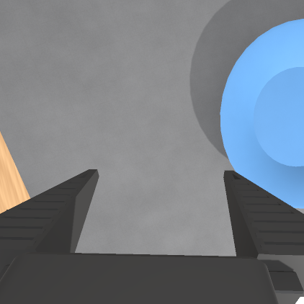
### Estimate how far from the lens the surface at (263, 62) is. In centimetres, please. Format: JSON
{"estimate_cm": 16.3}

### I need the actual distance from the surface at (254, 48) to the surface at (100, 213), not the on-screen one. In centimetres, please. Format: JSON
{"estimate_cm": 18.2}

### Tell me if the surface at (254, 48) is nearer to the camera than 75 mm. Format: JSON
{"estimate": false}

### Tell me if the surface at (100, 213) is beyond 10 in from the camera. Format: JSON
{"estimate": false}

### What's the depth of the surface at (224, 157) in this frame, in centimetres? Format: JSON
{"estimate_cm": 18.2}

